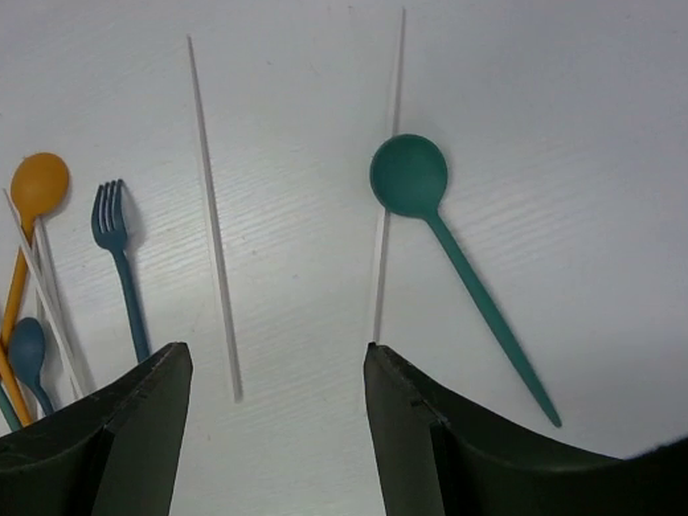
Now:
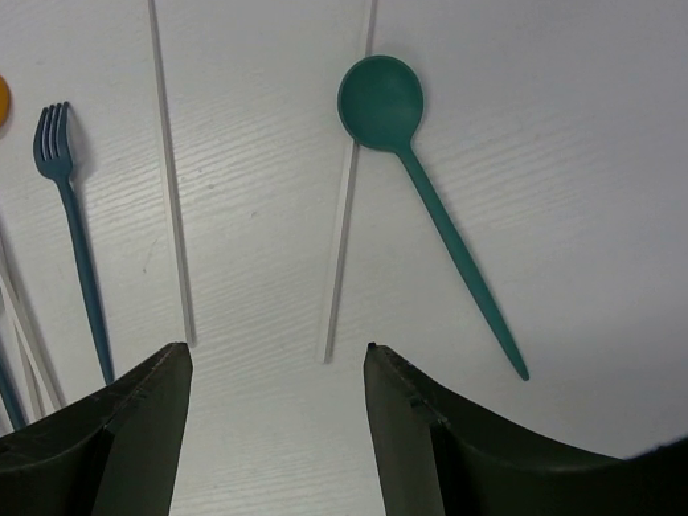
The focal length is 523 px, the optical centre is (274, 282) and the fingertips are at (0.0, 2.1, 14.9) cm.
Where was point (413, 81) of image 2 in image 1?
[437, 155]
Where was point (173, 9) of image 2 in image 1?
[217, 96]
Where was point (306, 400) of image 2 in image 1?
[349, 450]
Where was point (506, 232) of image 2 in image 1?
[530, 287]
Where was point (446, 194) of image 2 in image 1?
[472, 255]
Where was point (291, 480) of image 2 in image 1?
out of view
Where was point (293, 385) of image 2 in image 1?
[336, 436]
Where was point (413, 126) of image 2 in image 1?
[439, 194]
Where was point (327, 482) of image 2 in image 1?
out of view
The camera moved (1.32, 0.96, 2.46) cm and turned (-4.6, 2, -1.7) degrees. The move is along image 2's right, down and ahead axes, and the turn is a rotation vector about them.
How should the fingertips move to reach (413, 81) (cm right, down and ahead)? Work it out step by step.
Same point in image 1: (437, 155)
Lens distortion: small
Corrected for the turn = (437, 155) rotated by (4.6, -2, 1.7) degrees = (425, 116)
Parallax in y = 116 − 81 = 35 px
Pixels from centre = 116 − 282 = -166 px
Depth = (focal length × move down − pixels from centre × move ahead) / parallax = (523 × 0.96 − (-166) × 2.46) / 35 = (502.08 − (-408.36)) / 35 = 910.44 / 35 = 26.0 cm
Right of the camera = (x − centre x) × depth / focal length = (413 − 274) × 26.0 / 523 = 6.9 cm
Down from the camera = (y − centre y) × depth / focal length = (81 − 282) × 26.0 / 523 = -10.0 cm
From the fingertips = (right, down, depth) − fingertips = (6.9, -10.0, 26.0) − (0.0, 2.1, 14.9) = (6.9, -12.1, 11.1) cm
Would the fingertips close on that exact spot? no
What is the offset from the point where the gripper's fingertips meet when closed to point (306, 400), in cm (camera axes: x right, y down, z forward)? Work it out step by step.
Same point in image 1: (349, 450)
Lens distortion: small
Corrected for the turn = (349, 450) rotated by (4.6, -2, 1.7) degrees = (325, 406)
Parallax in x = 325 − 306 = 19 px
Pixels from centre = 325 − 274 = 51 px
Depth = (focal length × move right − pixels from centre × move ahead) / parallax = (523 × 1.32 − 51 × 2.46) / 19 = (690.36 − 125.46) / 19 = 564.9 / 19 = 29.7 cm
Right of the camera = (x − centre x) × depth / focal length = (306 − 274) × 29.7 / 523 = 1.8 cm
Down from the camera = (y − centre y) × depth / focal length = (400 − 282) × 29.7 / 523 = 6.7 cm
From the fingertips = (right, down, depth) − fingertips = (1.8, 6.7, 29.7) − (0.0, 2.1, 14.9) = (1.8, 4.6, 14.8) cm
Would the fingertips close on that exact spot? no
